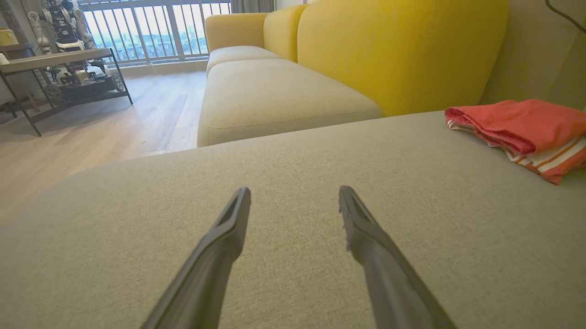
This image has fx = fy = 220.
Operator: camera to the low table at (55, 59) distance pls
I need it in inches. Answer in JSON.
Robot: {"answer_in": 54.5}
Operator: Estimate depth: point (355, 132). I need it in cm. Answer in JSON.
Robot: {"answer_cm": 40.6}
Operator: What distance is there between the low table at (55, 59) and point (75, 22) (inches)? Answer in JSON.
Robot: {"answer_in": 39.4}
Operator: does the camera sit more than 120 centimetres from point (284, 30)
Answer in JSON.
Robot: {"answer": true}
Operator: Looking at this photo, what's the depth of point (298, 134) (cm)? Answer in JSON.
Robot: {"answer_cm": 41.6}
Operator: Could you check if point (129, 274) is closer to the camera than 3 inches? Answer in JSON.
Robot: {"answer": false}
